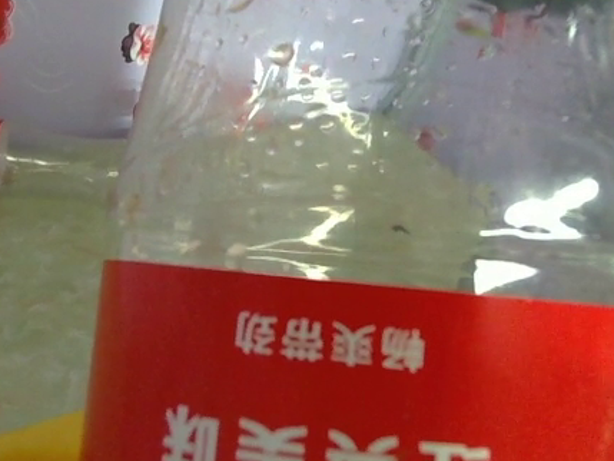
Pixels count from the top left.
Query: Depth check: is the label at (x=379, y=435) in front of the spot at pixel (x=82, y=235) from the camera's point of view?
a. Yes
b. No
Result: a. Yes
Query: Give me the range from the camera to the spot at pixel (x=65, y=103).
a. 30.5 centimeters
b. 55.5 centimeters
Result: b. 55.5 centimeters
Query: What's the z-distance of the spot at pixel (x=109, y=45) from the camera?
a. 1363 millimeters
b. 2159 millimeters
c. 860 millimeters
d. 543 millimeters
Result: d. 543 millimeters
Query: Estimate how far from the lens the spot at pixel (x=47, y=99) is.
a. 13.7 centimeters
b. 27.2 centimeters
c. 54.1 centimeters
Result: c. 54.1 centimeters
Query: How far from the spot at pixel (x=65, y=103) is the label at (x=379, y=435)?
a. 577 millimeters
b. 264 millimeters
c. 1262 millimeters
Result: a. 577 millimeters
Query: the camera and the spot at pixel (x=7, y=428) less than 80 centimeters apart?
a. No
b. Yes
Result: b. Yes
